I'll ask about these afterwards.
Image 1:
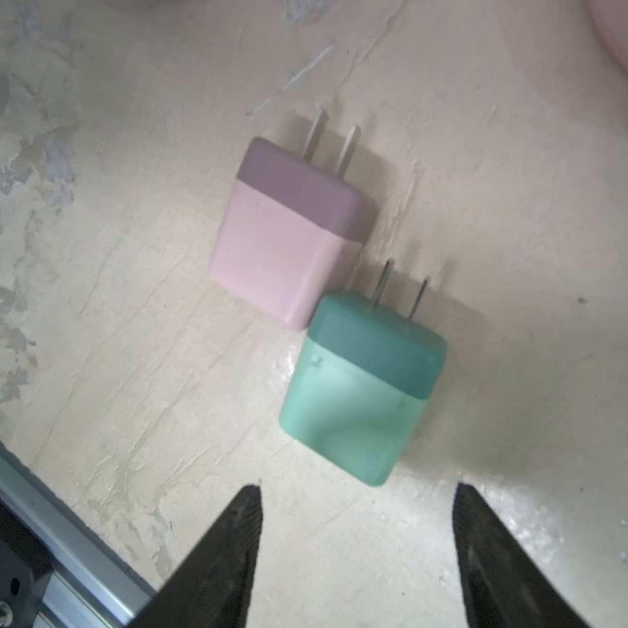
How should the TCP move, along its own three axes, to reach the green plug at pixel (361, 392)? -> Move the gripper 0.2 cm to the right, 2.1 cm up and 2.1 cm forward.
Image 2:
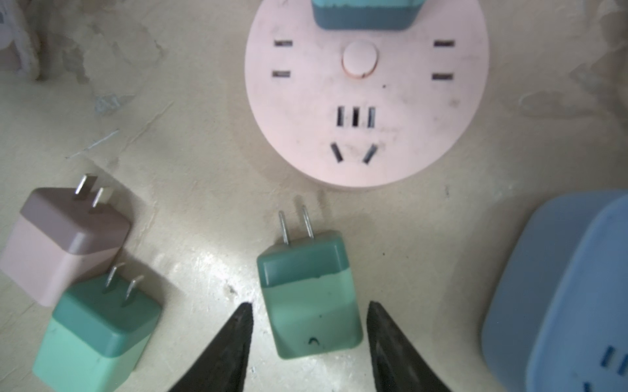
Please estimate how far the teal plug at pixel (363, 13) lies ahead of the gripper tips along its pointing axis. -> 4.0 cm ahead.
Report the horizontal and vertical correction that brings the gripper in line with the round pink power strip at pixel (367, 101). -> Move the gripper 2.5 cm to the right and 7.8 cm up.
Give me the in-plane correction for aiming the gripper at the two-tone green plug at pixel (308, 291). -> Approximately 0.0 cm to the right and 1.0 cm up.
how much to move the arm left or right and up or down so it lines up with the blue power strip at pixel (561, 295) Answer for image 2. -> Jog 9.4 cm to the right and 1.9 cm up.
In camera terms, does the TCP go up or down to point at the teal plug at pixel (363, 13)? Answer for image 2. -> Up, toward the teal plug at pixel (363, 13).
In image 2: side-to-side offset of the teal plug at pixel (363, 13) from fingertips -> 2.1 cm to the right, more or less.
